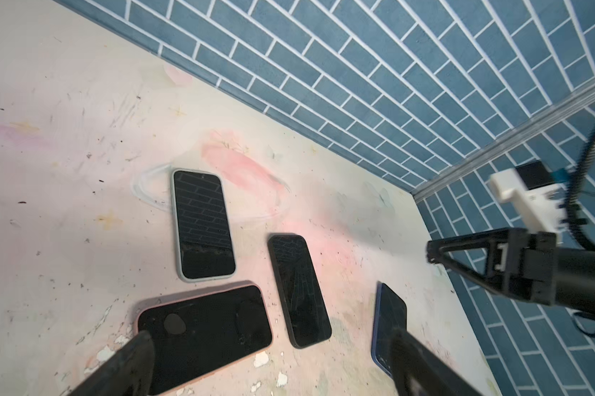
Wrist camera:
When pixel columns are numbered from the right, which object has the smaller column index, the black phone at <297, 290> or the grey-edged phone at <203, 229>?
the black phone

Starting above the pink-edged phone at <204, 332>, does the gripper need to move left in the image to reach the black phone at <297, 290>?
no

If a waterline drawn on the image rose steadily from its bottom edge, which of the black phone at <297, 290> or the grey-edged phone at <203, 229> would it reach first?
the black phone

